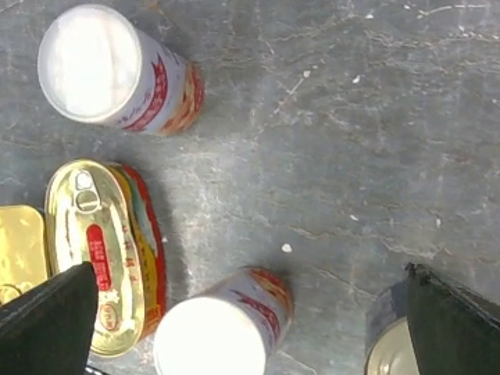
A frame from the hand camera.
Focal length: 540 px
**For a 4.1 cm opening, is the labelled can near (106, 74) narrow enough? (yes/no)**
No

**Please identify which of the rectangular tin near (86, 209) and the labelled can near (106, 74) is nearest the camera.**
The labelled can

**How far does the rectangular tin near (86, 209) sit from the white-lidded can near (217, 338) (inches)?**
Approximately 6.4 in

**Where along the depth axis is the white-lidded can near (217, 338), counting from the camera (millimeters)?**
Approximately 300 mm

